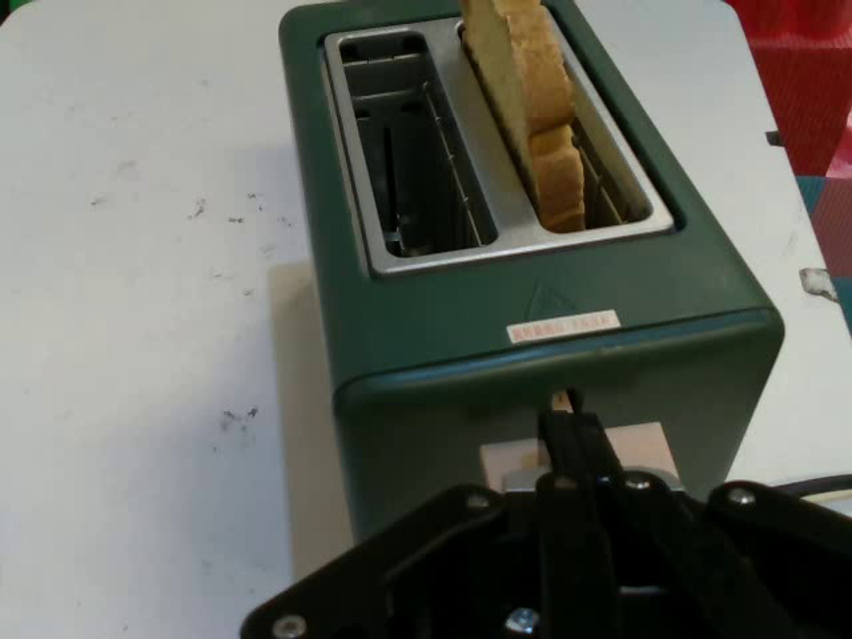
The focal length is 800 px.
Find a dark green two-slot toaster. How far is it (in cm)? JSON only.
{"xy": [533, 333], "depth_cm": 21.8}
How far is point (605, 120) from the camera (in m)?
0.28
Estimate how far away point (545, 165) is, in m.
0.26
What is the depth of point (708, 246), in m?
0.24
